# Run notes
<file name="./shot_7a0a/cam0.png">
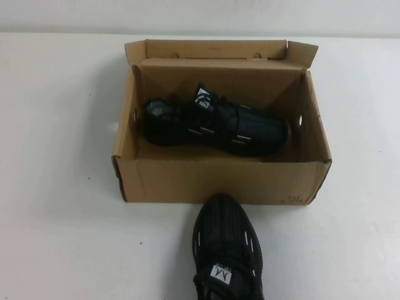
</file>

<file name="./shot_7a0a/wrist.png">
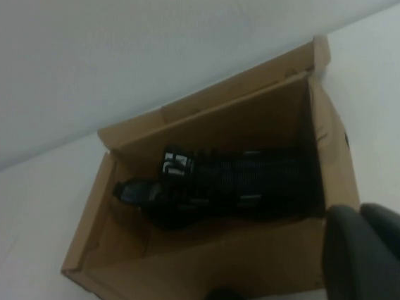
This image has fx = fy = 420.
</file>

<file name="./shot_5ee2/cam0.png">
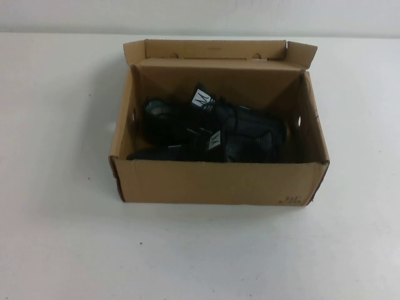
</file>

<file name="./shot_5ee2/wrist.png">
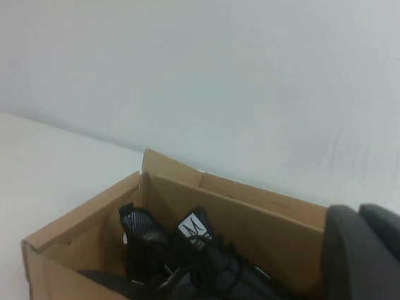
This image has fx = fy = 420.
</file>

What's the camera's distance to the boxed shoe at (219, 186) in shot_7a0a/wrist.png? 0.529 metres or so.
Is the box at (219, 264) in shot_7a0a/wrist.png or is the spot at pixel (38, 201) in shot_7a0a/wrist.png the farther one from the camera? Looks like the spot at pixel (38, 201) in shot_7a0a/wrist.png.
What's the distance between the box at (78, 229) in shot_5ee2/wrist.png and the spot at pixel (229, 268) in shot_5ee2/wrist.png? It's about 0.184 metres.
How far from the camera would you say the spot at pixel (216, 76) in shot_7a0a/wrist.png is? I'd say 0.868 metres.
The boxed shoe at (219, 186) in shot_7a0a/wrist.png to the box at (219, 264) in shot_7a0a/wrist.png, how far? I get 0.120 metres.
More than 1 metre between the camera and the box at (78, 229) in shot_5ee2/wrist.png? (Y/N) N
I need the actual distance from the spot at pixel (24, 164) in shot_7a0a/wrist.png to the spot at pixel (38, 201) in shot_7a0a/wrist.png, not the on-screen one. Approximately 0.213 metres.
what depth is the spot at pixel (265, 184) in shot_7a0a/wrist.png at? About 0.514 metres from the camera.
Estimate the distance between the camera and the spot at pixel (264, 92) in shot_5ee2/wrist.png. 0.768 metres from the camera.
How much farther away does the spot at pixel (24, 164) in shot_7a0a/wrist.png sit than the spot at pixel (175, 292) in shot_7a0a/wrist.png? About 0.596 metres further away.
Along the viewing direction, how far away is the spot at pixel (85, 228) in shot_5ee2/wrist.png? Estimated at 0.517 metres.
